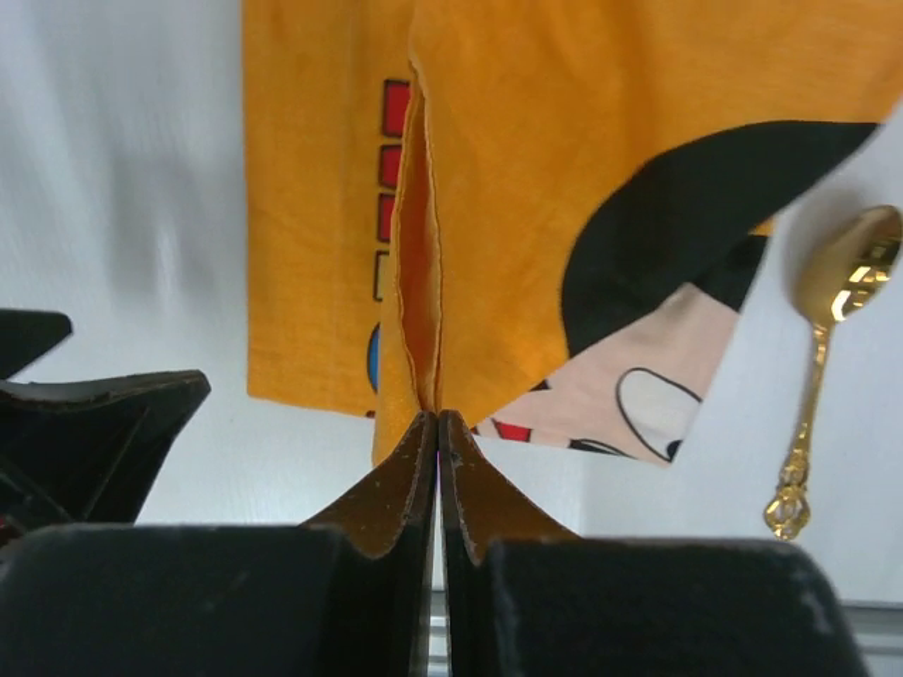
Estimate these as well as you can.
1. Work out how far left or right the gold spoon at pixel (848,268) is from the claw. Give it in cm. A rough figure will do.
18 centimetres right
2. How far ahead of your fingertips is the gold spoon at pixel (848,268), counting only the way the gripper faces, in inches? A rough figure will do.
4 inches
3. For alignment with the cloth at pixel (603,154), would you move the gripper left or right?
right
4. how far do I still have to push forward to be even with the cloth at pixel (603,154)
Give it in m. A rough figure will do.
0.15 metres
